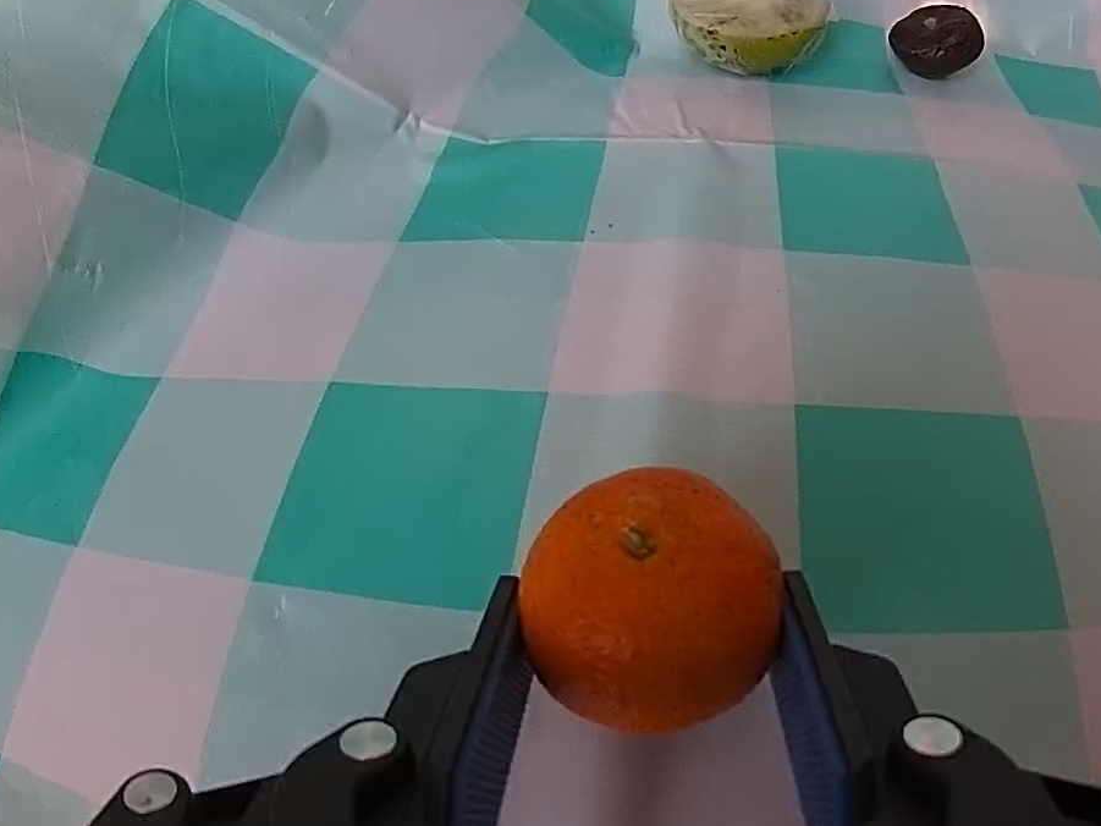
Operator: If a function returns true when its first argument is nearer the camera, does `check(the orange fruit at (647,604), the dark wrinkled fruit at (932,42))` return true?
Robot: Yes
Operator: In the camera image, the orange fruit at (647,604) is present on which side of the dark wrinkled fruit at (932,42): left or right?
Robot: Left
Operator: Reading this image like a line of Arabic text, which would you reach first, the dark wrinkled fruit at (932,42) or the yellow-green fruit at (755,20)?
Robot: The dark wrinkled fruit
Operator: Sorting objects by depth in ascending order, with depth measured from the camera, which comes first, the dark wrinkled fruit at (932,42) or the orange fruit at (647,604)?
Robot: The orange fruit
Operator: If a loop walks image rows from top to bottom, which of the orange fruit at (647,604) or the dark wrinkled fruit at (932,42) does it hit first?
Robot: The dark wrinkled fruit
